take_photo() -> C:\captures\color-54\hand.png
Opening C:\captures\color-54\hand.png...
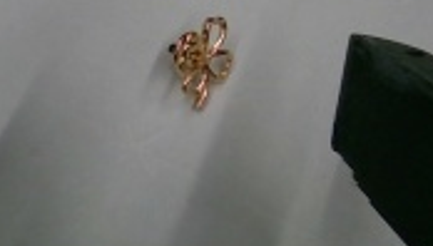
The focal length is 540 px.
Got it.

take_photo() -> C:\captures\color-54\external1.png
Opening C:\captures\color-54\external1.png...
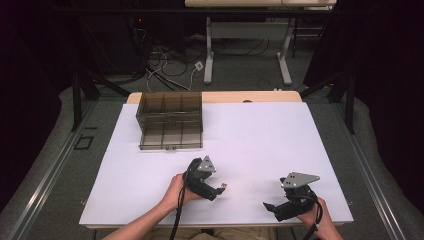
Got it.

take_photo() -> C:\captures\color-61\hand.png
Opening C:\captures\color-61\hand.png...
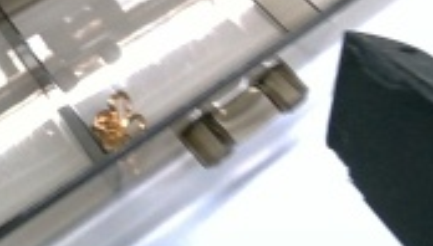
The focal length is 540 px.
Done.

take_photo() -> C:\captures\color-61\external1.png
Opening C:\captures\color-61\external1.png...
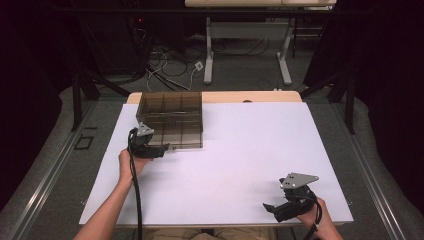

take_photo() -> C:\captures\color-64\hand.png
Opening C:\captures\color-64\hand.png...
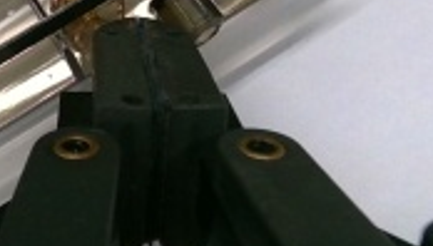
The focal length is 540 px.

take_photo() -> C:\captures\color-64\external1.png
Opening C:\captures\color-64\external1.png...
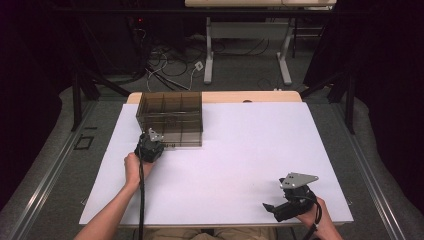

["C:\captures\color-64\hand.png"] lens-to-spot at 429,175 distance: 11.3 cm
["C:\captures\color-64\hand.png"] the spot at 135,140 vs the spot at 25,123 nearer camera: the spot at 135,140
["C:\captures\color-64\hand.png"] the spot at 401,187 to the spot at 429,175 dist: 0.6 cm
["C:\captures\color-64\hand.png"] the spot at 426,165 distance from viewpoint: 11.4 cm
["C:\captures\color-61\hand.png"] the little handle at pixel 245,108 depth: 14.4 cm
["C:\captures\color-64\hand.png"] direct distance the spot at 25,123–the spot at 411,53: 8.2 cm
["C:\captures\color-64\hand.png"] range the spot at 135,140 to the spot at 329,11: 6.3 cm
